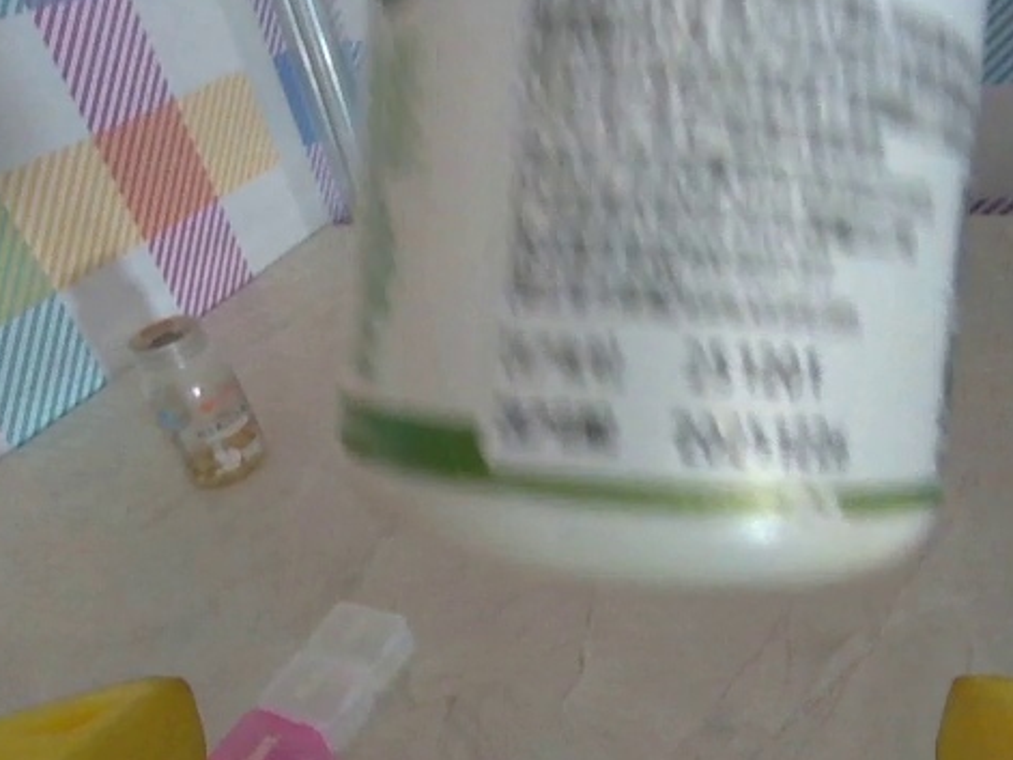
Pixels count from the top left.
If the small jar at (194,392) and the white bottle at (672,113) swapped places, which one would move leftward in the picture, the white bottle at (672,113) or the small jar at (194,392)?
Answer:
the white bottle
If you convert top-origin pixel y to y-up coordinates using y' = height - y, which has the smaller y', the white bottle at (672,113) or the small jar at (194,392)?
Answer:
the small jar
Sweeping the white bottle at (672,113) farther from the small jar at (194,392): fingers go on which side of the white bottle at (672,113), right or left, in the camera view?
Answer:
left
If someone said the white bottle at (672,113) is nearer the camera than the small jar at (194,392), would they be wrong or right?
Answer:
right
